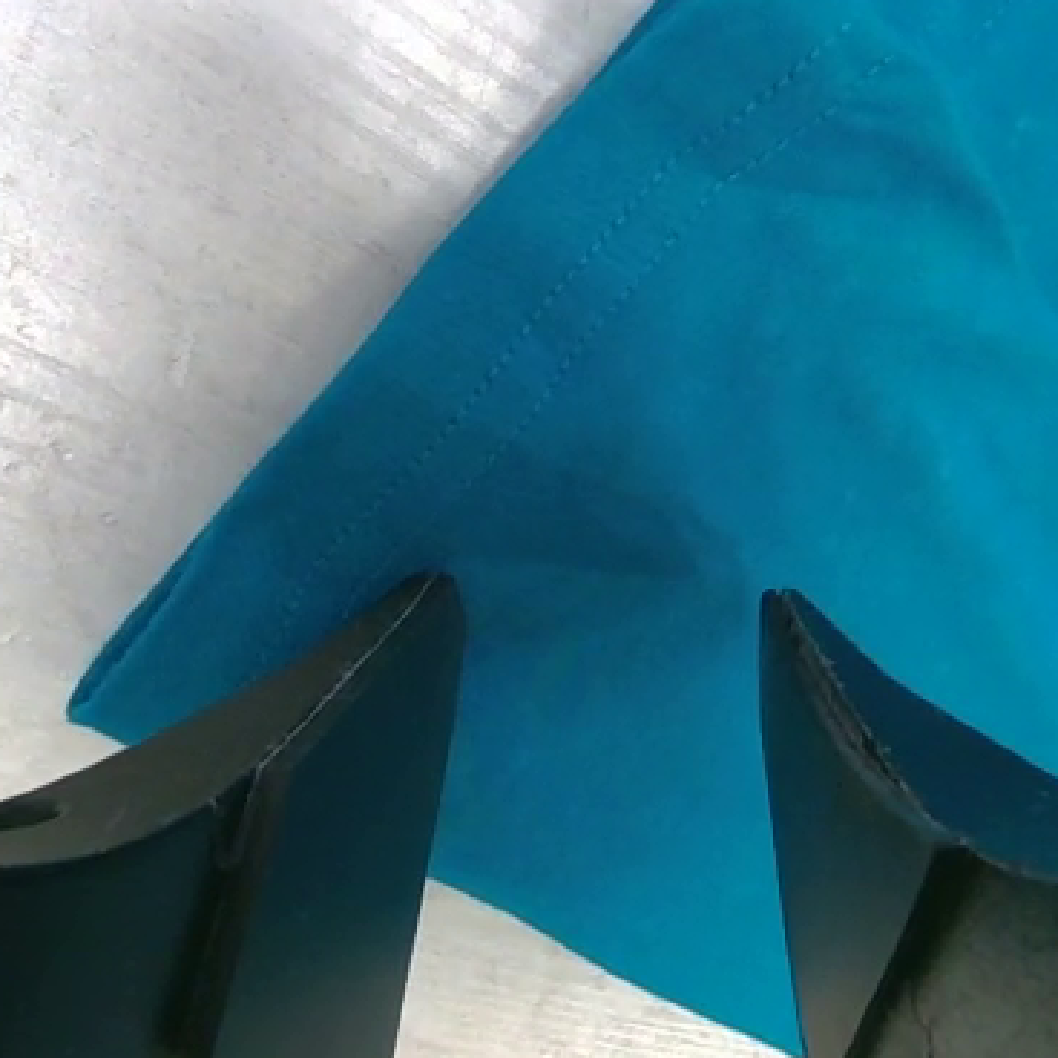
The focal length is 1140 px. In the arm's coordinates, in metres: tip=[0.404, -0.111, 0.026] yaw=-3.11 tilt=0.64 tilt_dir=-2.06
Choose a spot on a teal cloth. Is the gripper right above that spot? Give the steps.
Teal cloth: at (1039, 265)
Going straight down, the gripper lands at: (579, 578)
Error right in the picture ≈ 0.071 m
Error up in the picture ≈ 0.041 m
Picture right, in the arm's axes = (cos(yaw), sin(yaw)) = (cos(-3.11), sin(-3.11)) = (-1.000, -0.032)
Picture up, in the arm's axes = (-sin(yaw), cos(yaw)) = (0.032, -1.000)
Move = error right * picture right + error up * picture up = 0.071 * (-1.000, -0.032) + 0.041 * (0.032, -1.000) = (-0.070, -0.043) m
Goal = tip + move = (0.404, -0.111) + (-0.070, -0.043) = (0.334, -0.154) m
Distance to move = sqrt((-0.070)^2 + (-0.043)^2) = 0.082 m
Lined up (within 0.02 m)? 0.082 >= 0.02, so no
